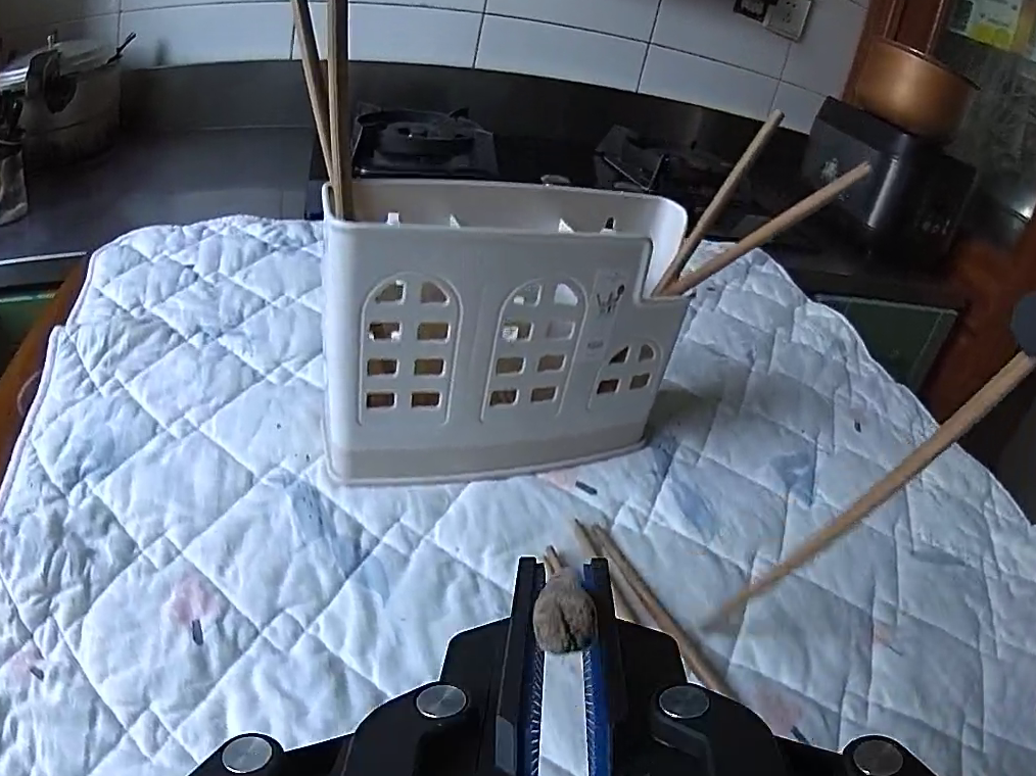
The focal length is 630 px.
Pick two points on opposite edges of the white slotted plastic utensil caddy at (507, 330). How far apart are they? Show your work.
Real span ≈ 15.7 cm
Opposite edges: (504, 183), (510, 474)
Apparent span = √((510 − 504)² + (474 − 183)²) = 291 px
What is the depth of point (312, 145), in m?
0.845
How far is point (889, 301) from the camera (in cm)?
93.2
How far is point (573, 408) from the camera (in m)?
0.342
